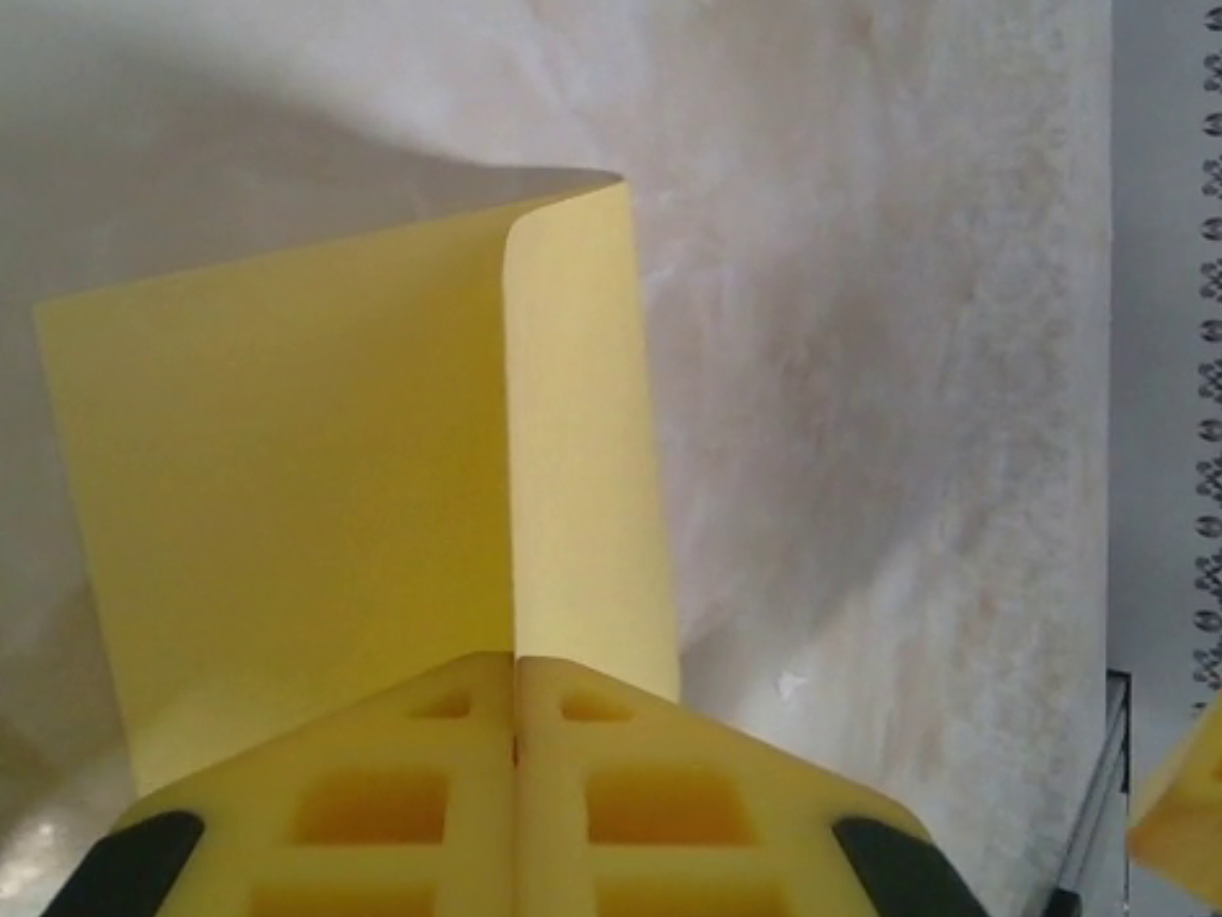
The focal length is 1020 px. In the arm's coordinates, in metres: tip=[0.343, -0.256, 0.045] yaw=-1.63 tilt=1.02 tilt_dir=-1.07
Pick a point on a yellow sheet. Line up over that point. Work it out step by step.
Yellow sheet: pixel (360, 461)
Spot straight below the gripper: (310, 656)
Gap right in the picture ≈ 0.006 m
Gap up in the picture ≈ 0.020 m
Picture right, in the arm's axes = (cos(yaw), sin(yaw)) = (cos(-1.63), sin(-1.63)) = (-0.059, -0.998)
Picture up, in the arm's axes = (-sin(yaw), cos(yaw)) = (0.998, -0.059)
Move = gap right × picture right + gap up × picture up = 0.006 × (-0.059, -0.998) + 0.020 × (0.998, -0.059) = (0.020, -0.007) m
New position = tip + move = (0.343, -0.256) + (0.020, -0.007) = (0.363, -0.263) m
Length of the move = √(0.020² + (-0.007)²) = 0.021 m
Lined up before the move (within 0.02 m)? 0.021 ≥ 0.02, so no
